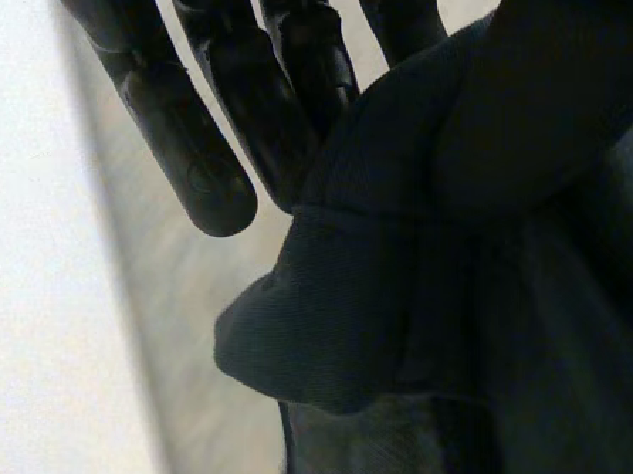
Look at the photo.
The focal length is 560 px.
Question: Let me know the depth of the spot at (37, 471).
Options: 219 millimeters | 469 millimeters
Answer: 469 millimeters

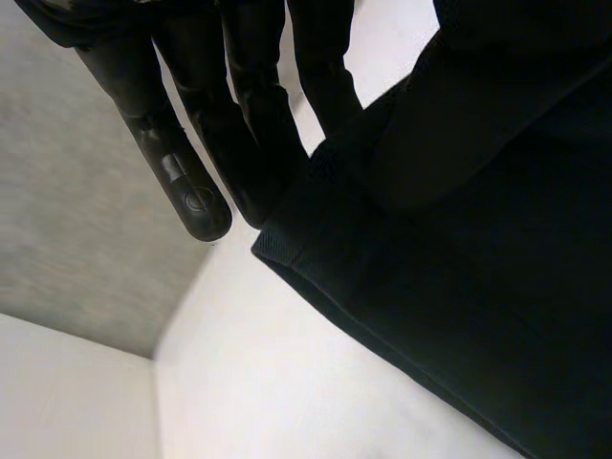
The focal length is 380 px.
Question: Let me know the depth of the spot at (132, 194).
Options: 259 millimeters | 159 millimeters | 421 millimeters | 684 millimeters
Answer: 684 millimeters

